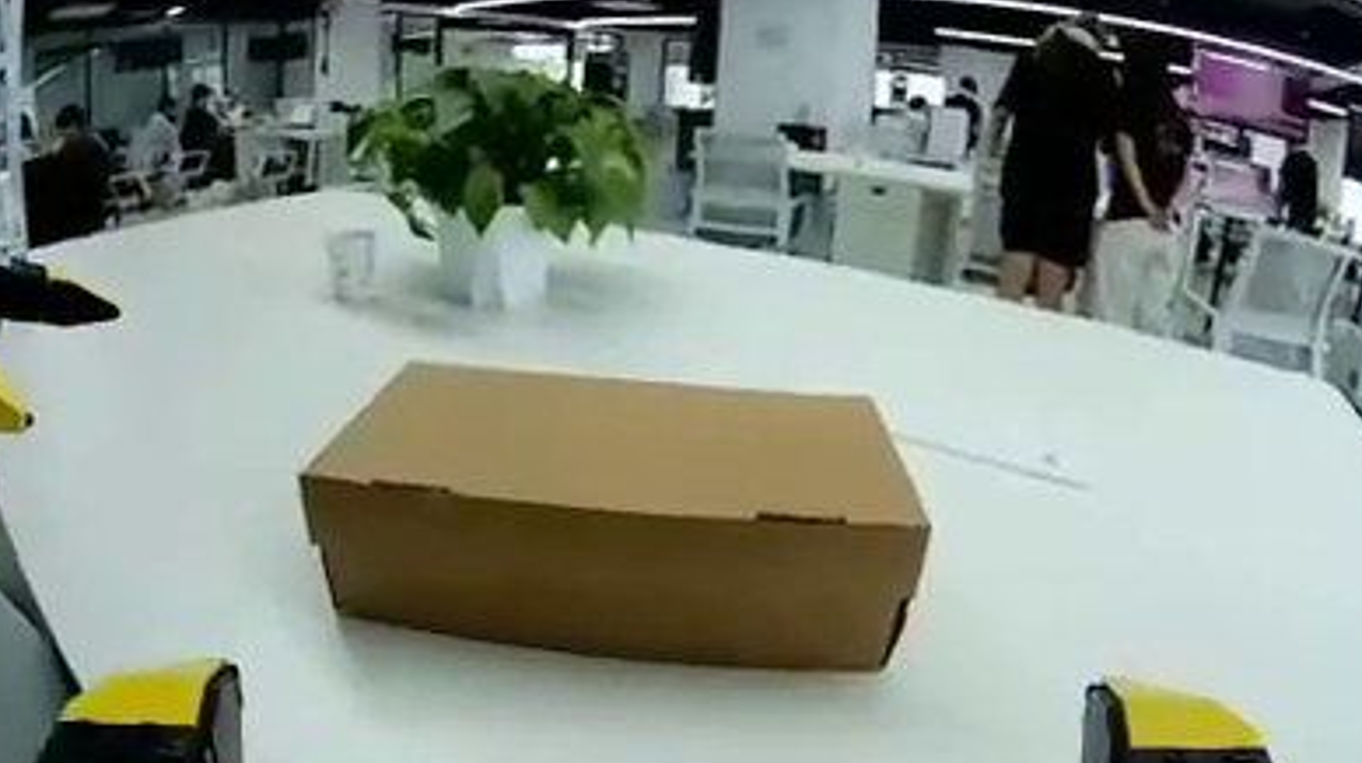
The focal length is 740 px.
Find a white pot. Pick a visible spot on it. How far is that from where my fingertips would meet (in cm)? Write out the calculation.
Where the fingertips would meet: at (719, 637), depth ≈ 12.8 cm
White pot: at (498, 274), depth ≈ 90.1 cm
Forward = object depth - fingertip depth = 90.1 - 12.8 = 77.3 cm
Right of the fingertips ≈ -20.8 cm
Down from the fingertips ≈ -13.1 cm
Total distance = √(forward² + right² + down²) = √(77.3² + (-20.8)² + (-13.1)²) = 81.1 cm
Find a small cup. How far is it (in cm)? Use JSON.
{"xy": [351, 250], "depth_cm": 90.3}
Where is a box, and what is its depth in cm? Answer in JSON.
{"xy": [551, 512], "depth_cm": 32.0}
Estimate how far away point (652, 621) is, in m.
0.34
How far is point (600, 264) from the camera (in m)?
1.16
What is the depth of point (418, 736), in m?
0.28
